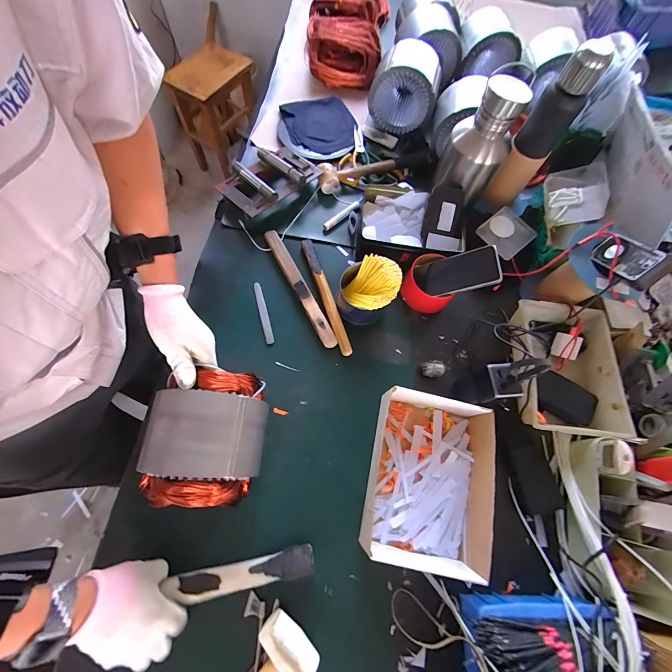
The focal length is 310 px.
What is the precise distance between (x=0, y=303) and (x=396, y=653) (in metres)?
0.63

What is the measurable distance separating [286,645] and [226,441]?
28.7 centimetres

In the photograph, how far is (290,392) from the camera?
0.57m

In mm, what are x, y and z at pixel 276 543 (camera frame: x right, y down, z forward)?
(-90, 312, 467)

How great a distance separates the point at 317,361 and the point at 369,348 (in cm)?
10.2

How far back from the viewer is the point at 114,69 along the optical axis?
236 mm

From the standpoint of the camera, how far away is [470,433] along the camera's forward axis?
553 millimetres

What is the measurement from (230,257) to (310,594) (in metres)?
0.61

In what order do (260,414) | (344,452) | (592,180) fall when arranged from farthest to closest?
(592,180), (344,452), (260,414)

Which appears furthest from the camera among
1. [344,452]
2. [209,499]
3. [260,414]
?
[344,452]

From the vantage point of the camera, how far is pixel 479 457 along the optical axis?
523 millimetres

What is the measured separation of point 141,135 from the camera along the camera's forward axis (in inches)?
13.70

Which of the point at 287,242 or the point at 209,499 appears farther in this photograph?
the point at 287,242

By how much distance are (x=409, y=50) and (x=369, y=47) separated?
5.31 inches

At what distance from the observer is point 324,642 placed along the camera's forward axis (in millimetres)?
448

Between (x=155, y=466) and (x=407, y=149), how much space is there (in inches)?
32.59

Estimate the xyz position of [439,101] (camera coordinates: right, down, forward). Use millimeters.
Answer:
(234, -527, 700)

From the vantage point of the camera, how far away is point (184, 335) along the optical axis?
404 mm

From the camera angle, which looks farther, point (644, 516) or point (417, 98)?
point (417, 98)

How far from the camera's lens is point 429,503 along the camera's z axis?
0.50 m

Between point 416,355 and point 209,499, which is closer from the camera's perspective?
point 209,499

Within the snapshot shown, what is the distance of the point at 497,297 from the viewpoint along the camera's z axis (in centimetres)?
68.5

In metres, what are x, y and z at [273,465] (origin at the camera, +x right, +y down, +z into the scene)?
(-0.102, 0.213, 0.512)
